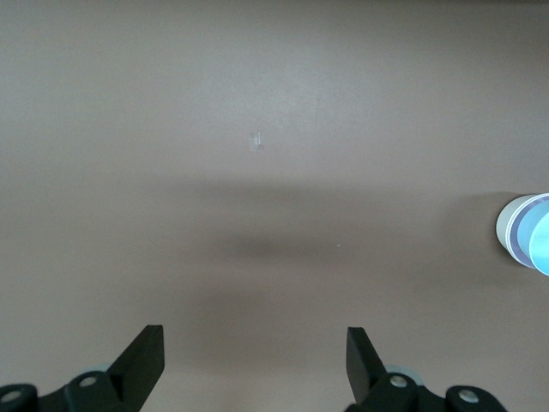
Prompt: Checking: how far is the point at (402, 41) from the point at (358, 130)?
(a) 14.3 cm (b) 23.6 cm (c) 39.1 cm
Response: a

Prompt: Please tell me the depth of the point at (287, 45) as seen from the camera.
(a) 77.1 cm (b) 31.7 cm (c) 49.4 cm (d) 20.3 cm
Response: c

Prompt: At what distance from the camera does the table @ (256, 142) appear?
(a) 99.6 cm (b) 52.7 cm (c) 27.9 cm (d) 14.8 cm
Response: b

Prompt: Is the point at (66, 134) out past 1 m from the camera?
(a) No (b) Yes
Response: a

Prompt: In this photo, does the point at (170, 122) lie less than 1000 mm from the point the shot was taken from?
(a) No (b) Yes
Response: b

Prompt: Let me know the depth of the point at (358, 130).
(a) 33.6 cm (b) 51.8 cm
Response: b

